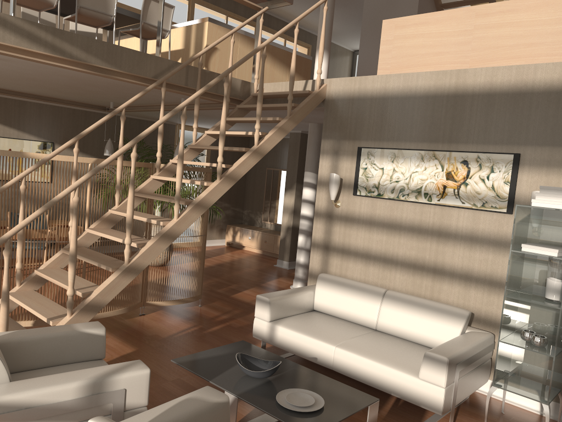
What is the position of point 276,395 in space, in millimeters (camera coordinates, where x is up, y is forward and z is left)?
(-1123, 2960, 28)

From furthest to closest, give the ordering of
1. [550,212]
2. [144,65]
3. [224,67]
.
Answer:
[224,67] > [144,65] > [550,212]

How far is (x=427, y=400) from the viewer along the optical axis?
3238 mm

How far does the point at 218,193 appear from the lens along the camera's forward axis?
4232 mm

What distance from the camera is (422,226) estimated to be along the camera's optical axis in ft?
14.6

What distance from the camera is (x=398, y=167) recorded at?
460cm

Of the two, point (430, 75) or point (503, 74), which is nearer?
point (503, 74)

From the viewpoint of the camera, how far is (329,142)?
515 centimetres

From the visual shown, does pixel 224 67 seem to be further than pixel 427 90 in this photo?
Yes

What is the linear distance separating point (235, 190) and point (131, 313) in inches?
218

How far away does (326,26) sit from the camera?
6777mm

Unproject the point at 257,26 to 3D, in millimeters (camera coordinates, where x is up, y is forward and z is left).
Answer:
(2212, 5830, 279)

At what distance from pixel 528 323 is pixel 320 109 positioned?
298 cm

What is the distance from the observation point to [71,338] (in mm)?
2996

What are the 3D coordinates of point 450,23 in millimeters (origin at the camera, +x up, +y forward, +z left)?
(1719, 4476, -1562)

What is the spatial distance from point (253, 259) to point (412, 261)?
498 centimetres

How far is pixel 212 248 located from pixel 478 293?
6602mm

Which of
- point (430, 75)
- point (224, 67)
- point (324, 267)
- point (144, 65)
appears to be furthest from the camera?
point (224, 67)

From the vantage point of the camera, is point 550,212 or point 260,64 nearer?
point 550,212

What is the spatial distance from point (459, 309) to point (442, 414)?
0.91m

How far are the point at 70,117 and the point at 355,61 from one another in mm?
8011

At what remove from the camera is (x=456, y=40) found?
4444 mm

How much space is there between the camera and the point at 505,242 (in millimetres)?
3969
